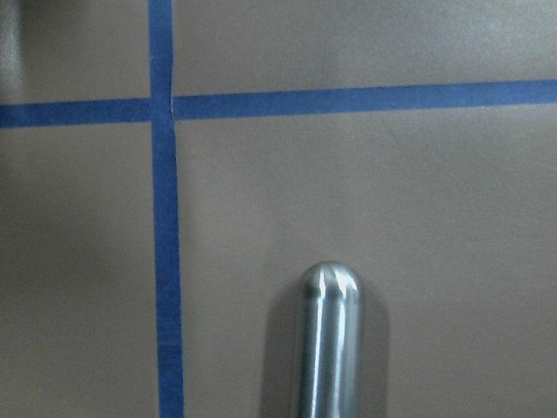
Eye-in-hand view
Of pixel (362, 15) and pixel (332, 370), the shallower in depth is pixel (332, 370).
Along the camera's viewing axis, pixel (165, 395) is 15.7 cm out.
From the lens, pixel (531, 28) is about 16.3 cm away.
